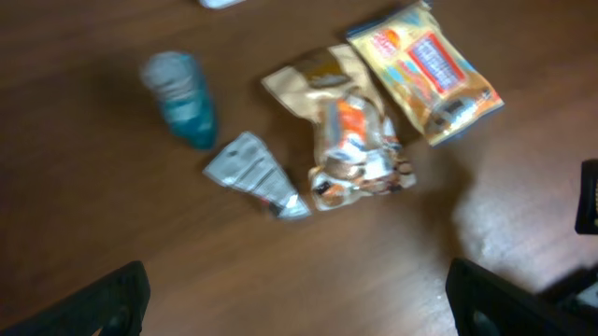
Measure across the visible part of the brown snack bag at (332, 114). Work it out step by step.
Physical span ≈ 21.6 cm
Endpoints: (306, 55), (368, 195)
Span in the image = sqrt((368 - 306)^2 + (195 - 55)^2) = 153 px
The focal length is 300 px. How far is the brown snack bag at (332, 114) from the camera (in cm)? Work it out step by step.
Distance from the camera = focal length * physical span / span in the image = 300 * 21.6 / 153 = 42.4 cm
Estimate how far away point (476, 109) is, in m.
0.421
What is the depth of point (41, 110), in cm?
38.3
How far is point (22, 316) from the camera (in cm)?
35.4
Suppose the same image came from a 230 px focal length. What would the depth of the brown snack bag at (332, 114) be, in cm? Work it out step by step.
Distance from the camera = focal length * physical span / span in the image = 230 * 21.6 / 153 = 32.5 cm
